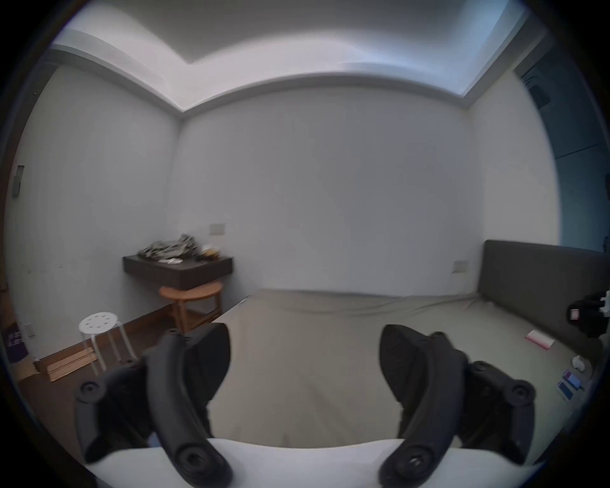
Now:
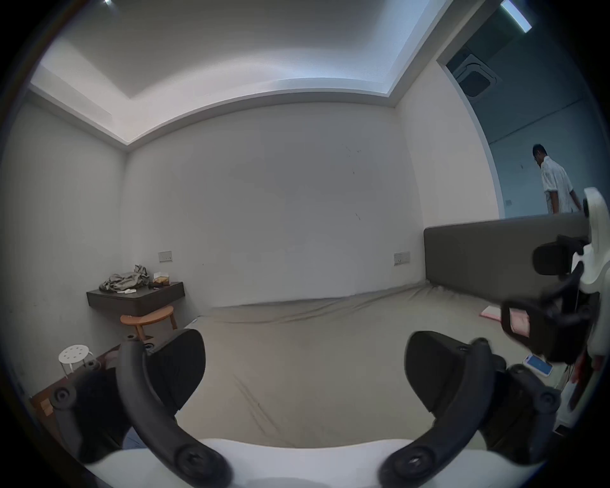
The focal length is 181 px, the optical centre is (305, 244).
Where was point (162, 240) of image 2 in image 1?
[215, 211]
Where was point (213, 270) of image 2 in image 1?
[268, 250]
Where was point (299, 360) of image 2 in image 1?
[370, 360]
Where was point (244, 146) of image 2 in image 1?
[315, 125]
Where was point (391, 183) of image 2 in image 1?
[460, 187]
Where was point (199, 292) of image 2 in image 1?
[249, 270]
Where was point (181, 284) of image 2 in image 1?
[231, 260]
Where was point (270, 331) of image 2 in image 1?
[331, 324]
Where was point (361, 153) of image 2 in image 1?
[435, 151]
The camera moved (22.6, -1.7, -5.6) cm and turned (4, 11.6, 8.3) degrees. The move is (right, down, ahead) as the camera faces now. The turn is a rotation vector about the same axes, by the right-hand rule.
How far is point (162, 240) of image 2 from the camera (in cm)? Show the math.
In image 1: (215, 211)
Lens distortion: too large to triangulate
Estimated depth ≈ 138.6 cm
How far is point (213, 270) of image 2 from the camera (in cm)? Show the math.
In image 1: (268, 250)
Lens distortion: too large to triangulate
Estimated depth ≈ 141.3 cm
